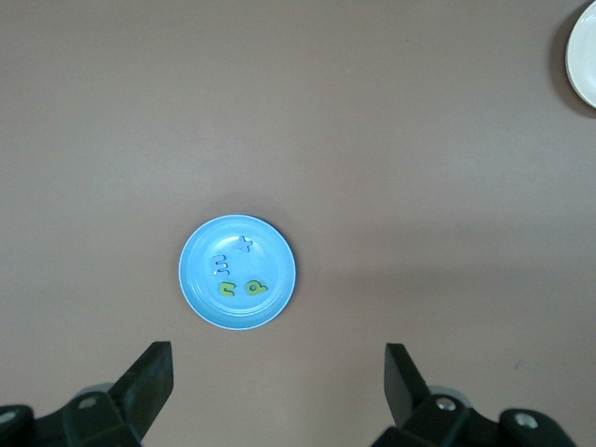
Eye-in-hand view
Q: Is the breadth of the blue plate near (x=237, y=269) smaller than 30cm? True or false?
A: true
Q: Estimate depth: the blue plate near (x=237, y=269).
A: 0.631m
